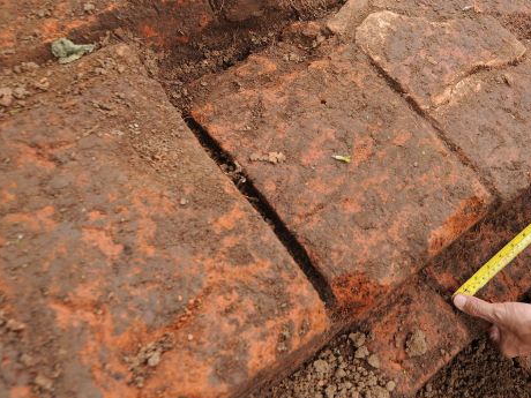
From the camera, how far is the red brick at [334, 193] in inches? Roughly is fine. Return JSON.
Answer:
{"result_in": 28}
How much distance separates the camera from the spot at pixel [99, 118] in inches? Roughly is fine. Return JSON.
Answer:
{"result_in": 27}
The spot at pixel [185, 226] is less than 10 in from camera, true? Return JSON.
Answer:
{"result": false}
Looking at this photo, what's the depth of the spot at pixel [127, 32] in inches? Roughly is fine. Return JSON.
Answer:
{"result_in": 30}
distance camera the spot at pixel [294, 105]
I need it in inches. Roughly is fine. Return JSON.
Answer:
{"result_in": 30}
